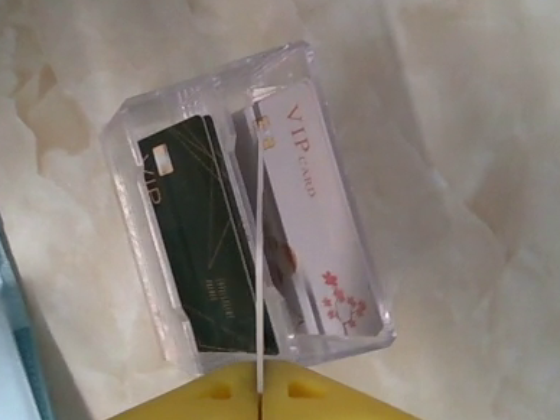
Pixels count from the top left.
[INFO] length estimate for the dark card @ (189, 186): 0.084 meters
[INFO] line length the dark card @ (189, 186) to the pale VIP credit card @ (321, 257): 0.054 meters
[INFO] depth reading for the dark card @ (189, 186): 0.206 meters
